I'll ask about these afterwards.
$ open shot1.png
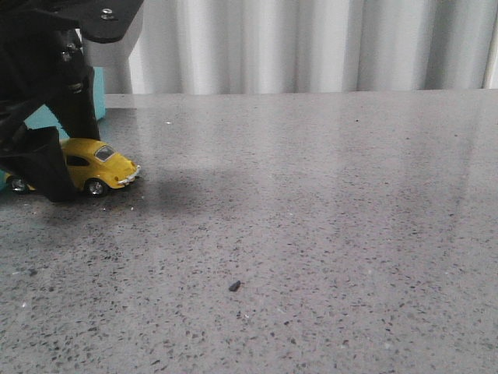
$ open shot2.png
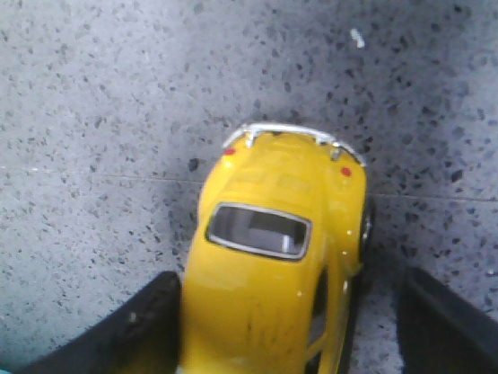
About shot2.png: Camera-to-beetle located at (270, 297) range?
The beetle located at (270, 297) sits 9.7 centimetres from the camera.
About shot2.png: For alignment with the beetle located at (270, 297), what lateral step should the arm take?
Taken left-right from the claw, the beetle located at (270, 297) is located 0.4 centimetres to the left.
